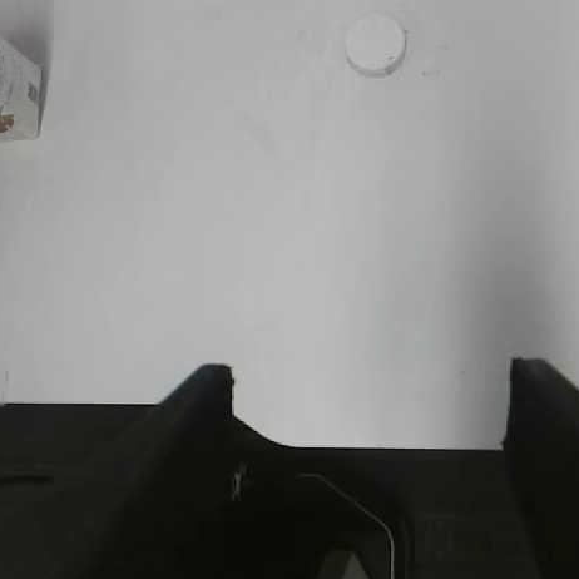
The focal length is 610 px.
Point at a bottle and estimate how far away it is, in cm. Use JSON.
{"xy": [4, 89], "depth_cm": 37.5}
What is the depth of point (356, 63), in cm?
39.5
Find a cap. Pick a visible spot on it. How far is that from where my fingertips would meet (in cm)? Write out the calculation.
Where the fingertips would meet: at (372, 406), depth: about 12.1 cm
Cap: at (376, 44), depth: about 39.8 cm
Ahead = object depth - fingertip depth = 39.8 - 12.1 = 27.7 cm
Right of the fingertips: about 0.0 cm
Down from the fingertips: about -17.6 cm
Straight-line distance = sqrt(ahead^2 + right^2 + down^2) = sqrt(27.7^2 + 0.0^2 + (-17.6)^2) = 32.8 cm
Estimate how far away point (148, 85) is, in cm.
41.3
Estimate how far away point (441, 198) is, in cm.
38.1
